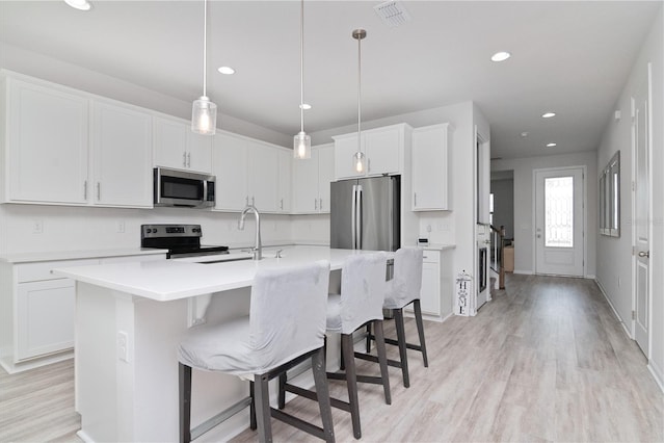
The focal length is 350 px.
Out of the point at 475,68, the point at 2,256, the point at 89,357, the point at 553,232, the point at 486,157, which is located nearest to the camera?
the point at 89,357

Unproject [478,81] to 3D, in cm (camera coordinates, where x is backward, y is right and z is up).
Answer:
(-374, 155, 148)

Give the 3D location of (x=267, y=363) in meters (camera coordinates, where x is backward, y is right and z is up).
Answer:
(-1.37, -0.25, -0.55)

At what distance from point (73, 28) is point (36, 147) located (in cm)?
100

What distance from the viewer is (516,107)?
454 centimetres

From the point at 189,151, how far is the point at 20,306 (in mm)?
2165

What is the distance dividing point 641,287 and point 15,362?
5.05 meters

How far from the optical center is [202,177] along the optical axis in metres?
4.22

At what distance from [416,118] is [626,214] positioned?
258cm

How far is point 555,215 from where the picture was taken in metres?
7.53

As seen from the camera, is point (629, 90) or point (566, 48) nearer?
point (566, 48)

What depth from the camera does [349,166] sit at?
15.4 ft

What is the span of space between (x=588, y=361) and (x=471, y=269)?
5.38 feet

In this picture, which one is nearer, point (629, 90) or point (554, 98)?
point (629, 90)

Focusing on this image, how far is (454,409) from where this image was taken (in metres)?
2.11

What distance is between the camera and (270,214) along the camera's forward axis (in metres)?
5.58

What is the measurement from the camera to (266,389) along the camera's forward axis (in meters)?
1.37

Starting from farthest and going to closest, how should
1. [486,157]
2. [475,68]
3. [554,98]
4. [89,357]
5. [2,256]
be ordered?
[486,157] → [554,98] → [475,68] → [2,256] → [89,357]

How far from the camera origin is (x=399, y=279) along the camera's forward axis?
2458 millimetres

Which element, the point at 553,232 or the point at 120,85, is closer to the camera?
the point at 120,85

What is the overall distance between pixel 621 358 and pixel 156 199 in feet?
14.9

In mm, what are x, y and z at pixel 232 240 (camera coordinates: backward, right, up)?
(-4947, -1402, -270)

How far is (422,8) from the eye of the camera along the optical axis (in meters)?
2.48
